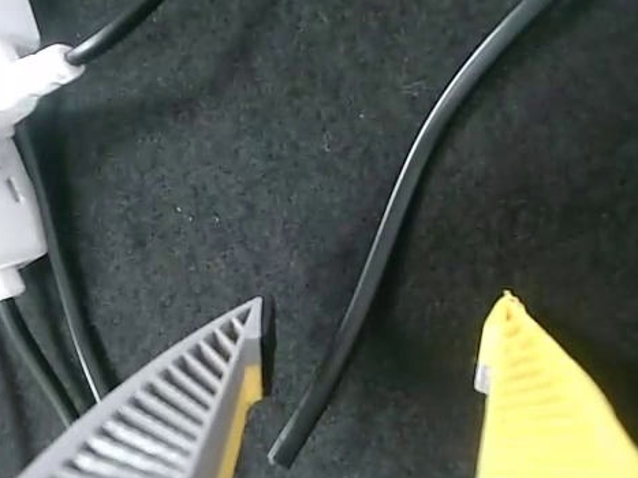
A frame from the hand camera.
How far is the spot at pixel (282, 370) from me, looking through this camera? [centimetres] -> 15 cm
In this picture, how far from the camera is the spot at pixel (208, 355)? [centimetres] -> 11 cm
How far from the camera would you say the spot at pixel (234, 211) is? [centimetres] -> 15 cm
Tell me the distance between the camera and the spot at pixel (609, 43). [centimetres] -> 13 cm
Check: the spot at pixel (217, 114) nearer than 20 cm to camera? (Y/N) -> Y
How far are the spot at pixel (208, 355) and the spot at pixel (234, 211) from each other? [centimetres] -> 5 cm
